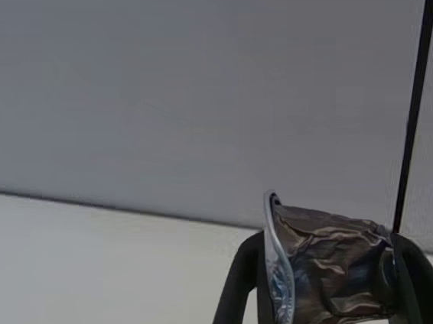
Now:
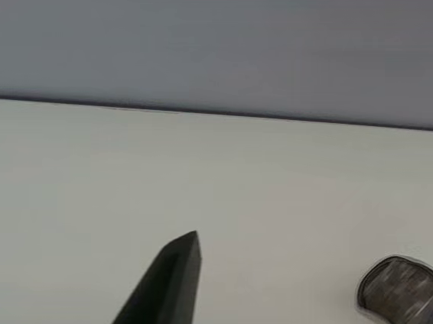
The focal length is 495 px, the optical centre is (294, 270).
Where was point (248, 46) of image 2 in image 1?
[198, 176]
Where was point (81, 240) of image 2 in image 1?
[68, 302]
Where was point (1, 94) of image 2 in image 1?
[23, 194]
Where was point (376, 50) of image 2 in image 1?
[281, 183]
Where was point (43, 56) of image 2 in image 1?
[59, 172]
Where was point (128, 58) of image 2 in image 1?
[118, 177]
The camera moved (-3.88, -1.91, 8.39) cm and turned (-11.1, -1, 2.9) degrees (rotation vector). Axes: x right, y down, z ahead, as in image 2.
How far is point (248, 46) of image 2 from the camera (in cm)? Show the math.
Match in image 1: (198, 176)
Lens distortion: small
Corrected for the turn = (198, 176) rotated by (11.1, 1, -2.9) degrees = (194, 77)
Disparity in x = 194 − 248 = -54 px
Pixels from centre = 194 − 294 = -100 px
Depth = (focal length × move right − pixels from centre × move ahead) ÷ disparity = (495 × (-3.88) − (-100) × 8.39) ÷ (-54) = (-1920.6 − (-839)) ÷ (-54) = -1081.6 ÷ (-54) = 20.0 cm
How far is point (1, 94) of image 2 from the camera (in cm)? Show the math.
Match in image 1: (23, 194)
Lens distortion: small
Corrected for the turn = (23, 194) rotated by (11.1, 1, -2.9) degrees = (16, 107)
Disparity in x = 16 − 1 = 15 px
Pixels from centre = 16 − 294 = -278 px
Depth = (focal length × move right − pixels from centre × move ahead) ÷ disparity = (495 × (-3.88) − (-278) × 8.39) ÷ 15 = (-1920.6 − (-2332.42)) ÷ 15 = 411.82 ÷ 15 = 27.5 cm
